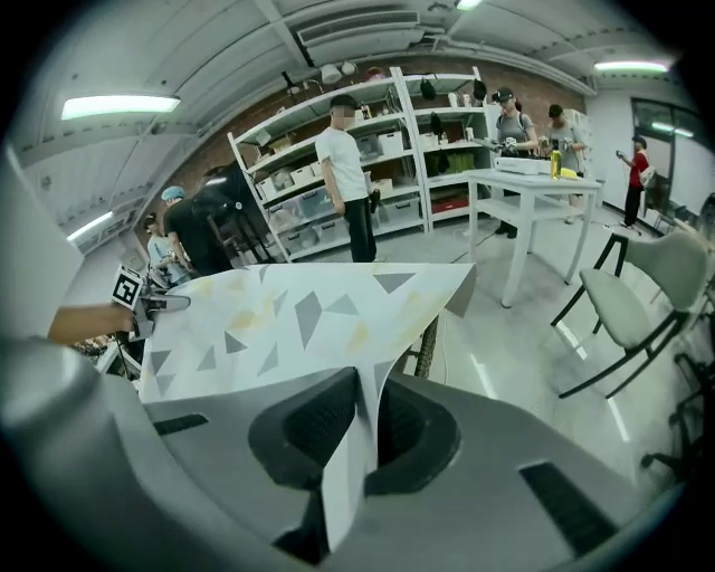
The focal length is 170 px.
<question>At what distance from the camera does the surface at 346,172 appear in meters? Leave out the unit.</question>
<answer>1.15</answer>
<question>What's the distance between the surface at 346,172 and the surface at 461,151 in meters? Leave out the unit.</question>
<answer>1.86</answer>
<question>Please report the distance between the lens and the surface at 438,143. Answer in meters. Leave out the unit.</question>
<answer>1.51</answer>
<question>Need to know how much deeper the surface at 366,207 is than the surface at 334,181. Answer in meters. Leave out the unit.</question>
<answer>0.22</answer>
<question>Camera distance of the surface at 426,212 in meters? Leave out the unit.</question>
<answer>1.93</answer>
